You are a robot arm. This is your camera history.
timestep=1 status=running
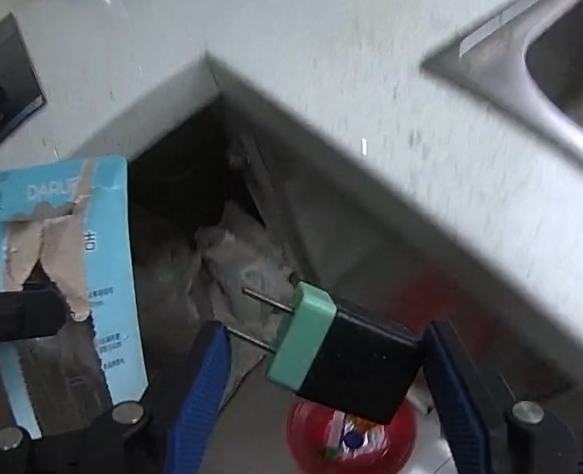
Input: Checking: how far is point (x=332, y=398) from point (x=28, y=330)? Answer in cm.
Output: 11.9
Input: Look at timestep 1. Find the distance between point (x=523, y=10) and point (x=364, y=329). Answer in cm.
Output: 31.1
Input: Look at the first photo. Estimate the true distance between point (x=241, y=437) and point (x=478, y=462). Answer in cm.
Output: 93.1
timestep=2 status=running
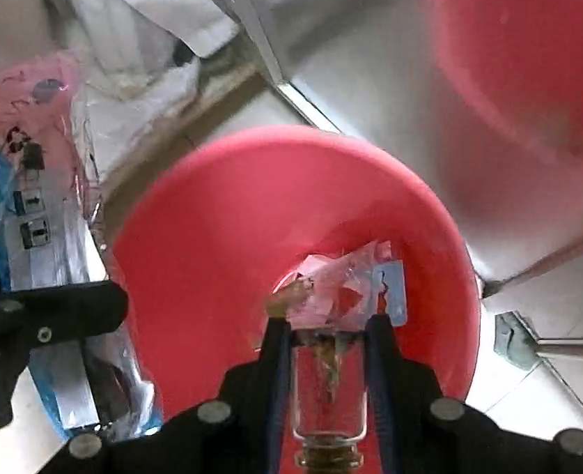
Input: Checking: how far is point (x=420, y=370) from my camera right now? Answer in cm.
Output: 8.8
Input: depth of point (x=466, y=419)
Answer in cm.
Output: 6.8
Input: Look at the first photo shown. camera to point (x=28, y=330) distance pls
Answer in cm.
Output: 14.1
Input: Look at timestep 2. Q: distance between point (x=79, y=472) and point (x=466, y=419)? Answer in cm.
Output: 6.8
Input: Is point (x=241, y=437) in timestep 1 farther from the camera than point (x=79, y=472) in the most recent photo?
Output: yes
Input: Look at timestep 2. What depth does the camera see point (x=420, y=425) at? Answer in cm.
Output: 7.3
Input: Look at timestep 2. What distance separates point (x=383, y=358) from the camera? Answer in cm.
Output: 9.1
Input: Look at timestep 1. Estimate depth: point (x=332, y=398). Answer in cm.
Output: 10.6
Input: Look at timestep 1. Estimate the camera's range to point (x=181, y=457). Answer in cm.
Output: 6.8
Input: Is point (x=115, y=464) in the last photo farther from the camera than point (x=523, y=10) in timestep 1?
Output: no
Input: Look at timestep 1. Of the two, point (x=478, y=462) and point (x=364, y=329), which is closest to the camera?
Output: point (x=478, y=462)
